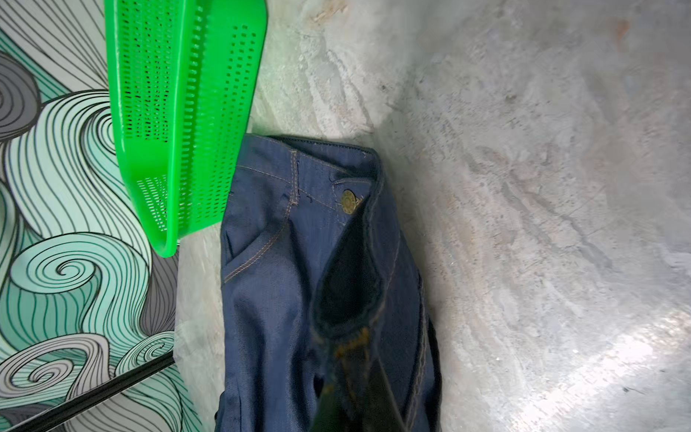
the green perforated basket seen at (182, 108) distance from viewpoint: 25 cm
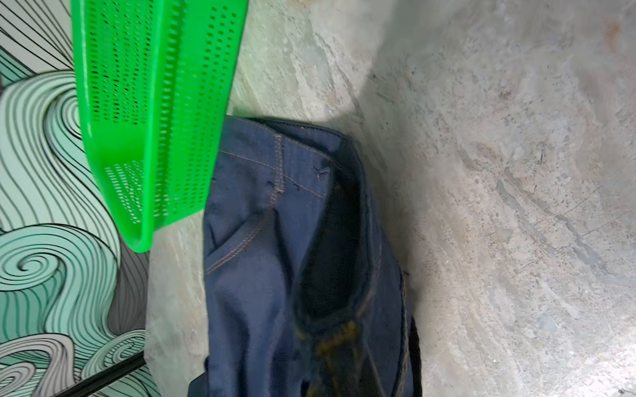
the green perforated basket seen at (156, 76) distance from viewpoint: 26 cm
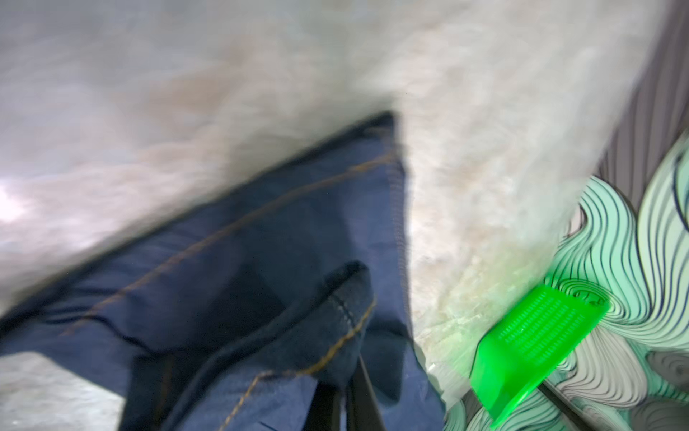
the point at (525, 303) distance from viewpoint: 49 cm
